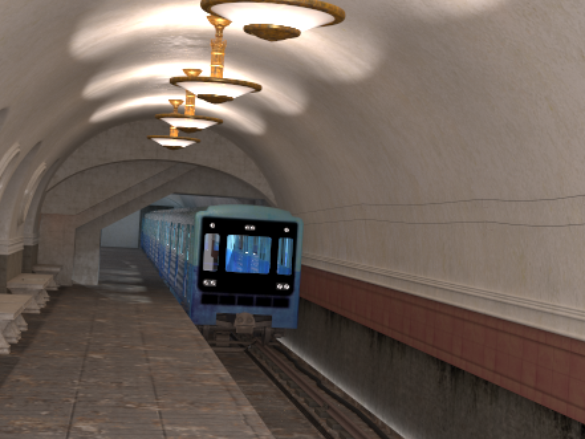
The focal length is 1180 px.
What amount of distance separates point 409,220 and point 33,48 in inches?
233

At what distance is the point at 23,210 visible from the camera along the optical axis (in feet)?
70.9

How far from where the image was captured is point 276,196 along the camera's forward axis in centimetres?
2729

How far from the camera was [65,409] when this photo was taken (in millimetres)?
10781

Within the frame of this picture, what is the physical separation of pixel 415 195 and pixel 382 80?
2244mm

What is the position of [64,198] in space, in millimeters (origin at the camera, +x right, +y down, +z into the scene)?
(-5250, -486, 27849)

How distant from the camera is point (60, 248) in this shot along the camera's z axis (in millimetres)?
28564

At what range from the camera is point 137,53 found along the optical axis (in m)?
15.4

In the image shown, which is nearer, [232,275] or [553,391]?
[553,391]

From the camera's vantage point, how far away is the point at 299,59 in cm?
1451

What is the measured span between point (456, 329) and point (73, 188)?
16277 millimetres

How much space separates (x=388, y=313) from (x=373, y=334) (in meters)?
1.38

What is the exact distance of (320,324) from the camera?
22.7 m

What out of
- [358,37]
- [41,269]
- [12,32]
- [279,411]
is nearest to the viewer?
[12,32]

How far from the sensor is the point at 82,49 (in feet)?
43.5

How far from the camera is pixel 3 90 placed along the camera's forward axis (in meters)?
12.0

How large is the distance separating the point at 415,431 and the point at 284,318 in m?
8.69

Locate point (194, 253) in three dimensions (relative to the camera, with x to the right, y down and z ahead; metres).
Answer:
(-1.91, 0.68, 23.38)

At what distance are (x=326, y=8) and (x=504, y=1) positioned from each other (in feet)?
4.70

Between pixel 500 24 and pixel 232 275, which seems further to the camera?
pixel 232 275

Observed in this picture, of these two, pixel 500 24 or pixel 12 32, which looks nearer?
pixel 500 24

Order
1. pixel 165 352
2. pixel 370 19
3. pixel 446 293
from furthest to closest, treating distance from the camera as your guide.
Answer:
pixel 165 352
pixel 446 293
pixel 370 19

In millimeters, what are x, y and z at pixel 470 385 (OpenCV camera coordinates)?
(1981, 1850, 12978)
